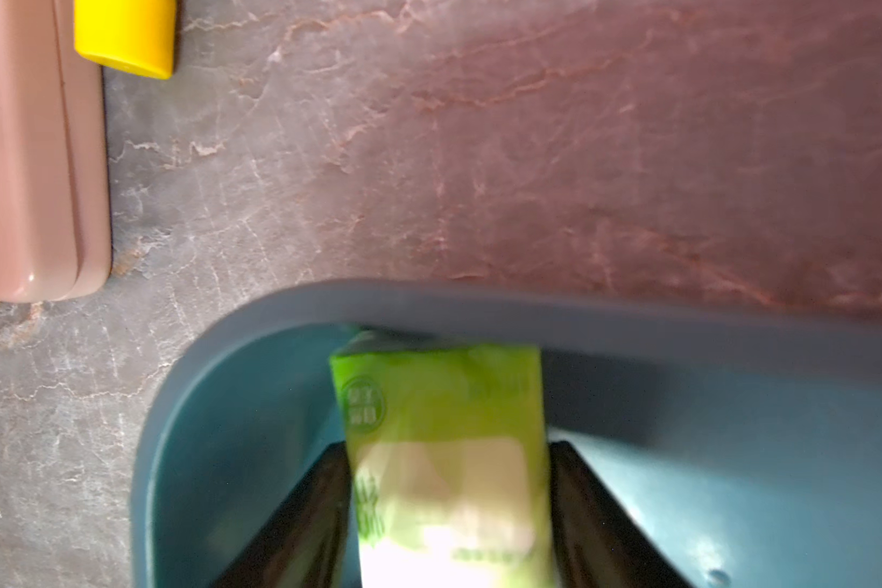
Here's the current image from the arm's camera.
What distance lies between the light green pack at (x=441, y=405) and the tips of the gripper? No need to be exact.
0.02 m
